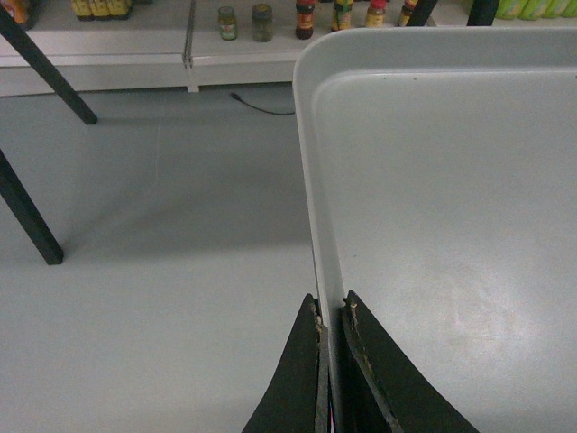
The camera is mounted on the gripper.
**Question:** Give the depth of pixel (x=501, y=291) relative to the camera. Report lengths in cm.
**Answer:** around 11.0 centimetres

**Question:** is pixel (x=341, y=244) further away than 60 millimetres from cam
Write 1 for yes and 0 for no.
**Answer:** 1

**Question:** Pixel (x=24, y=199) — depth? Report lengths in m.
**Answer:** around 0.869 metres

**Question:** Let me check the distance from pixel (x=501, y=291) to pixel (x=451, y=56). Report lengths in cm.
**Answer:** around 10.2 centimetres

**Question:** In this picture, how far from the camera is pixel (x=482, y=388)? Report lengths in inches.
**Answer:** around 3.8 inches

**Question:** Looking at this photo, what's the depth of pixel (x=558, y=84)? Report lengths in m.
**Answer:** around 0.162 metres

